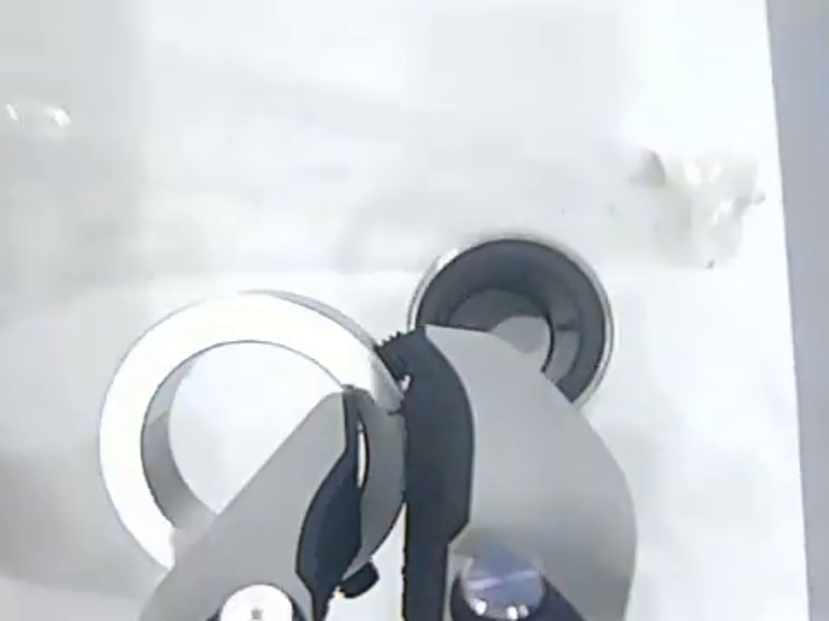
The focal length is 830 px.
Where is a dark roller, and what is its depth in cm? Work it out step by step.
Position in the image: (579, 319)
Edges: (438, 264), (610, 347)
Apparent size = √((610 - 438)² + (347 - 264)²) = 191 px
Actual size ≈ 4.7 cm
Depth = focal length × actual size / apparent size = 830 × 4.7 / 191 = 20.4 cm
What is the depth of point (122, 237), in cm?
28.5
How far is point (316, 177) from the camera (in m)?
0.28
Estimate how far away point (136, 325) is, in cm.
28.7
